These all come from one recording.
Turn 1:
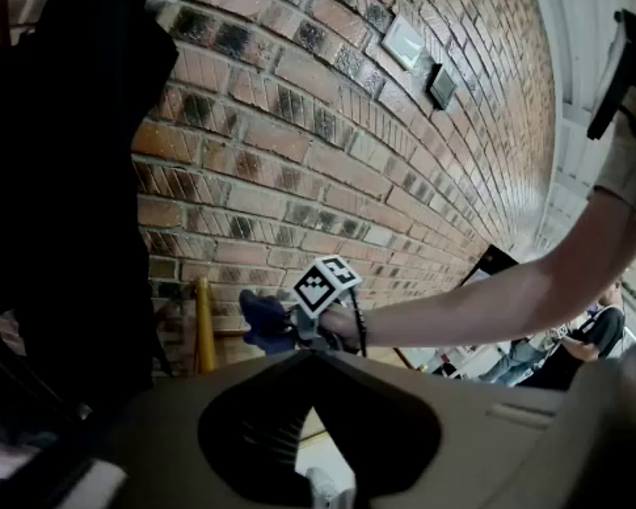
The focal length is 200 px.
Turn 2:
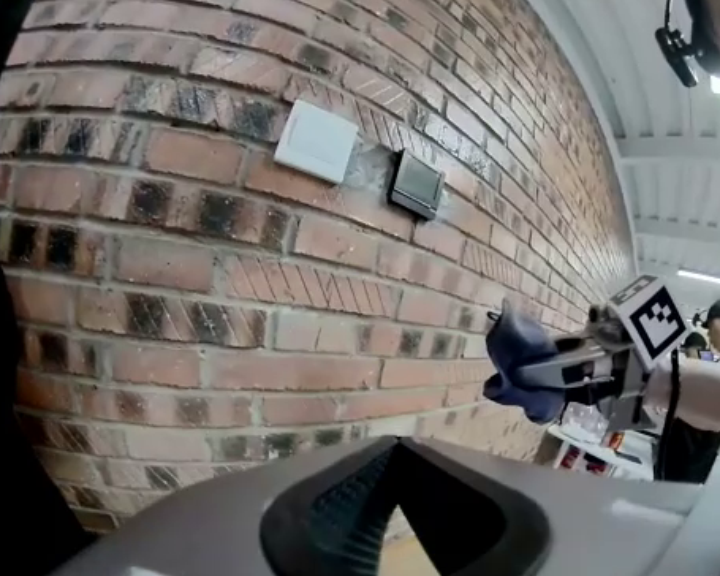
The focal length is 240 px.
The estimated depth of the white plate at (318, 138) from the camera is 27.0 centimeters.
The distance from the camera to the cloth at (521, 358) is 18.9 centimeters.
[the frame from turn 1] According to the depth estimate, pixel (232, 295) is 44.9 centimeters from the camera.
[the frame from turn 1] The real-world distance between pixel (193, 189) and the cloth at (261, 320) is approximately 25.7 centimeters.
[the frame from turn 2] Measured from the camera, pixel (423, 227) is 36.0 centimeters away.
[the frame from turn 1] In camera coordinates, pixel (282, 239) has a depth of 42.0 centimeters.
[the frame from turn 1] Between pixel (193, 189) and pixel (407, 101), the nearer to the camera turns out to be pixel (193, 189).
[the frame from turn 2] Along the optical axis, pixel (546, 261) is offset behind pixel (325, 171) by 29.8 centimeters.
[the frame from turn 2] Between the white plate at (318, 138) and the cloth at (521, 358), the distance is 32.7 centimeters.
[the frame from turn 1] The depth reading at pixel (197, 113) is 22.0 centimeters.
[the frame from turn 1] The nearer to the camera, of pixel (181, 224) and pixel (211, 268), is pixel (181, 224).
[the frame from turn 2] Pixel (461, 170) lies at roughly 38.1 centimeters from the camera.
